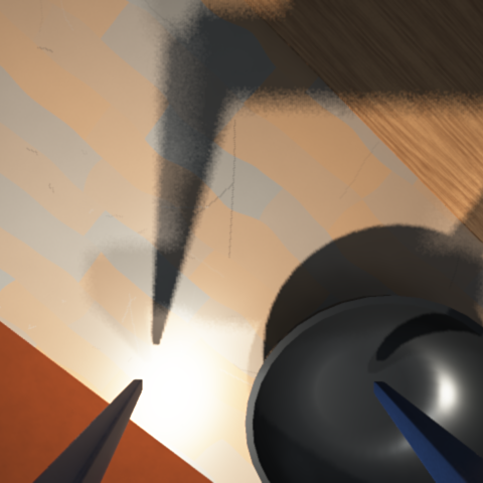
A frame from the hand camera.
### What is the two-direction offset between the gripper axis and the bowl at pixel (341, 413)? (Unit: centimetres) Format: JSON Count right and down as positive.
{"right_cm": 4, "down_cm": 2}

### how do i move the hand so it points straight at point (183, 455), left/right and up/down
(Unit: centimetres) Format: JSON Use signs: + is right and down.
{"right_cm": -4, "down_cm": 5}

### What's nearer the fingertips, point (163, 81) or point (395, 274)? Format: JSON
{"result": "point (395, 274)"}

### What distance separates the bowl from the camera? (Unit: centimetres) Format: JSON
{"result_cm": 16}

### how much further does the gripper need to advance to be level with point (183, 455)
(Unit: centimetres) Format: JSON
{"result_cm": 2}

